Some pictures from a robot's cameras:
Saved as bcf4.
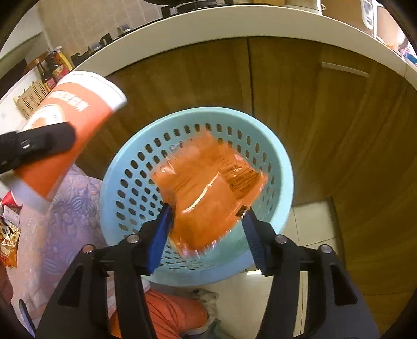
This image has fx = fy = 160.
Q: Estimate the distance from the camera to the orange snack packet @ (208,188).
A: 10.3 cm
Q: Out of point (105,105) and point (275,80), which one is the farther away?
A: point (275,80)
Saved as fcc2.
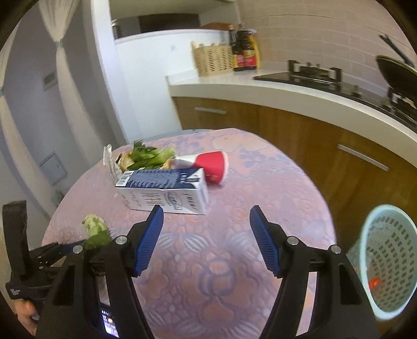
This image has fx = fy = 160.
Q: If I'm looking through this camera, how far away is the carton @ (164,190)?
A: 19.3 cm
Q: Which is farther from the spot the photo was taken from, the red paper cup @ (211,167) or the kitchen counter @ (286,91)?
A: the kitchen counter
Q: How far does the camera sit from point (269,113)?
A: 36.8 cm
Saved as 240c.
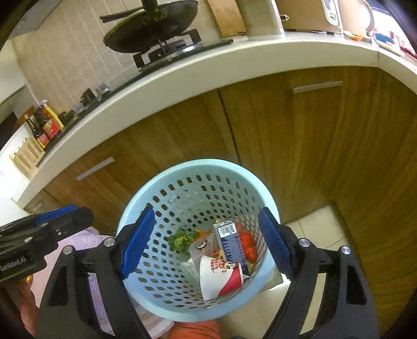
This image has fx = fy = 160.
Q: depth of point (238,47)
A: 17.1 cm
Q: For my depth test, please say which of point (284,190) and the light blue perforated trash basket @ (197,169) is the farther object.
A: point (284,190)
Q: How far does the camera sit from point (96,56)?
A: 49.6 cm
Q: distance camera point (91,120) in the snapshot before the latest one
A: 66.3 cm
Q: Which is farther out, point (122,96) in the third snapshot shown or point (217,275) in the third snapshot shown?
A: point (217,275) in the third snapshot shown
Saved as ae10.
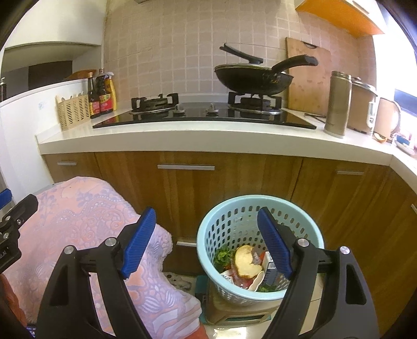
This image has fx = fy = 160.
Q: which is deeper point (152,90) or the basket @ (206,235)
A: point (152,90)
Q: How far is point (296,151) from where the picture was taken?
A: 32.3 cm
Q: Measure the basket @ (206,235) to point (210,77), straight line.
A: 78.0 cm
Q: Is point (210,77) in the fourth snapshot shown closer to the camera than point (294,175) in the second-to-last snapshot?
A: no
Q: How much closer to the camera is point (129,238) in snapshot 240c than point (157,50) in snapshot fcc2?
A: 40.1 cm
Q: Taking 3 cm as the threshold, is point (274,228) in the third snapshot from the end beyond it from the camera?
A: yes
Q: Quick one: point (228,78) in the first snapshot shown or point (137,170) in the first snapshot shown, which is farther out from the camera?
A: point (137,170) in the first snapshot shown
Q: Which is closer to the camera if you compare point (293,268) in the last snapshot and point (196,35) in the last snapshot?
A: point (293,268) in the last snapshot
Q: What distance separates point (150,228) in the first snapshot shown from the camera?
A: 8.6 cm
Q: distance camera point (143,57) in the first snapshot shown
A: 18.0 cm
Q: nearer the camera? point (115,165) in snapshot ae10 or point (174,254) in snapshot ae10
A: point (115,165) in snapshot ae10
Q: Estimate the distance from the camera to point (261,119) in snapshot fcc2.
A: 39.7 cm
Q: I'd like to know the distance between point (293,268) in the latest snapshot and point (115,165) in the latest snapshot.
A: 47.2 cm
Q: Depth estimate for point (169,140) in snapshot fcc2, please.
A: 39.2 cm
